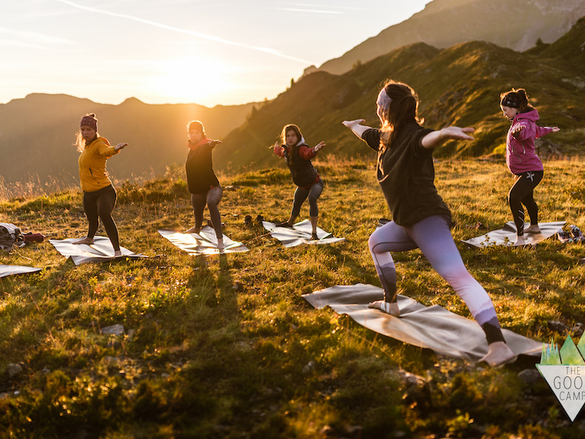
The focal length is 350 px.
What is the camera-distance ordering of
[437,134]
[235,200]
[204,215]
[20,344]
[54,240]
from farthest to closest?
[235,200], [204,215], [54,240], [20,344], [437,134]

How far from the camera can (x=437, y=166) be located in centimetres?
2003

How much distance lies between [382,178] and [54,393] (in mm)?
3744

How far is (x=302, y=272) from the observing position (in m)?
6.08

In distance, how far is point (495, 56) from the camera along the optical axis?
239 ft

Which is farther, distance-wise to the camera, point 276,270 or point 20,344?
point 276,270

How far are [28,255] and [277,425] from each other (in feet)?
23.2

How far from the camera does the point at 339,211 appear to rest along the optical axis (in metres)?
11.0

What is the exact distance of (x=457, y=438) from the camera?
2505mm

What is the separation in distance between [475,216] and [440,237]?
6663 mm

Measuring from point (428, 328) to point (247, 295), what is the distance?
2499 millimetres

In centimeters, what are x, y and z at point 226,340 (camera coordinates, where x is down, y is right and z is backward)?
(134, -74, -391)

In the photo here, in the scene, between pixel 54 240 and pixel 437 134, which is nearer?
pixel 437 134

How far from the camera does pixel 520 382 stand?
3003mm

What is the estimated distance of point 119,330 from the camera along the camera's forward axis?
416 cm

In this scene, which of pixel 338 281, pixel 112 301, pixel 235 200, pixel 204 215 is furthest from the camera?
pixel 235 200

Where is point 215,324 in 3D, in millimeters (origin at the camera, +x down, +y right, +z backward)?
(1286, -948, -4321)

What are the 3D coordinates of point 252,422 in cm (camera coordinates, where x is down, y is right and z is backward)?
(159, -32, -277)

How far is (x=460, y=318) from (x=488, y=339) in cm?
85

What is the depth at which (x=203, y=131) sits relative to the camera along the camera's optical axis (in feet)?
26.1

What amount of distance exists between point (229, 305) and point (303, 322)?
120 centimetres

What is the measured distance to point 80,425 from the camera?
2831 millimetres

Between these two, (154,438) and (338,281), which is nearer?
(154,438)
